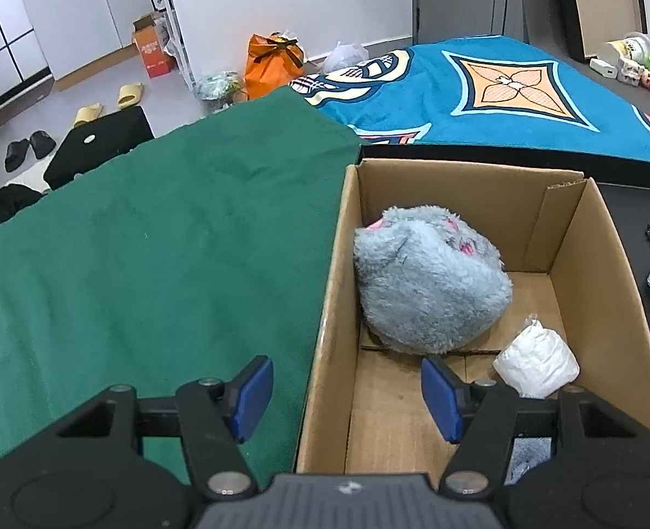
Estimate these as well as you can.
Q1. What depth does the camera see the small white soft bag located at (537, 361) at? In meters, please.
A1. ~0.196 m

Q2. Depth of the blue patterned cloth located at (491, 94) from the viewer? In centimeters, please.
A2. ~44.4 cm

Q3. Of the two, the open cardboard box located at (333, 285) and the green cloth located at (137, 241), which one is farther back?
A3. the green cloth

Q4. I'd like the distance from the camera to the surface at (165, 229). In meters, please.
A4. ~0.364 m

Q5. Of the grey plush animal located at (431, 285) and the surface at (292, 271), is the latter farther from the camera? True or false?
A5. true

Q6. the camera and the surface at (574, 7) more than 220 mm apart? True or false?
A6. true

